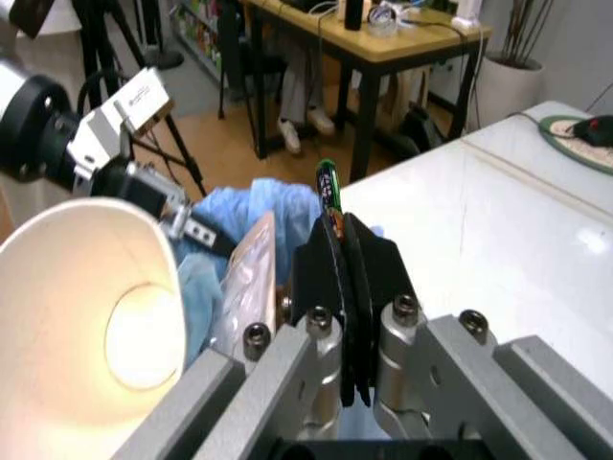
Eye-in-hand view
Query: How much greater is the camera distance to the point at (158,52) than to the point at (505,29)? Round it.
Result: 32in more distance.
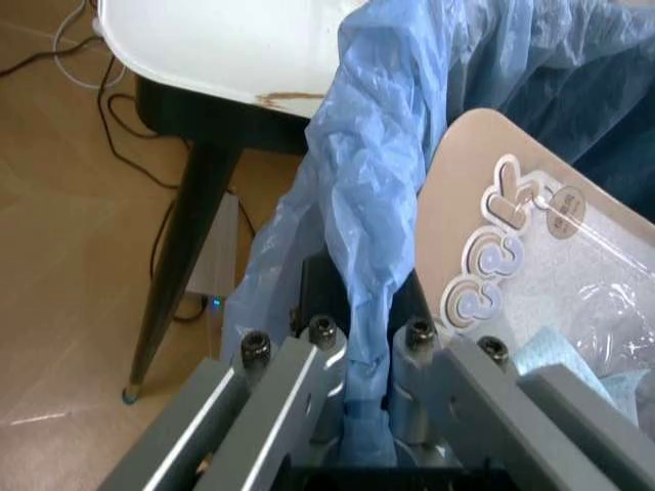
Query: How much greater is the camera distance to the point at (22,226) than to the point at (158,25)? Round it.
Result: 22in more distance.
